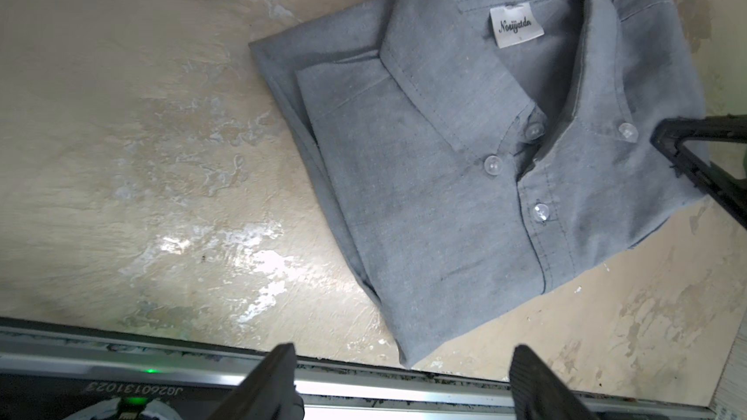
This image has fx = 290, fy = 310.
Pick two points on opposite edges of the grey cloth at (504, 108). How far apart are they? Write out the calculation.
True size ≈ 27.1 cm
Opposite edges: (322, 207), (677, 16)
Size in the image = √((677 − 322)² + (207 − 16)²) = 403 px
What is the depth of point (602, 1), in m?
0.19
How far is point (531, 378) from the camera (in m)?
0.08
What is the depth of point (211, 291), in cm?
18.1
